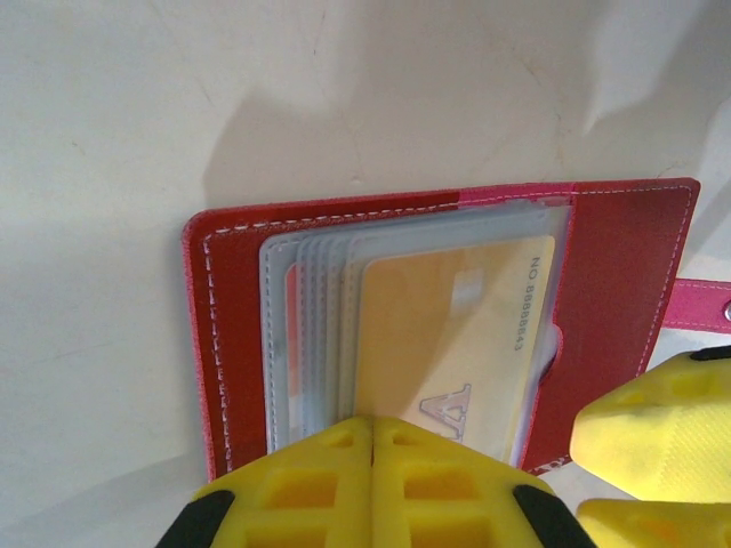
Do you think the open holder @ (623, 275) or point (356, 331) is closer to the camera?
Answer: point (356, 331)
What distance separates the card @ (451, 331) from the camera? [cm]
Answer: 9.6cm
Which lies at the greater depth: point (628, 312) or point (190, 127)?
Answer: point (628, 312)
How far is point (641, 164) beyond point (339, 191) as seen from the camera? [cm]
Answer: 5.7cm
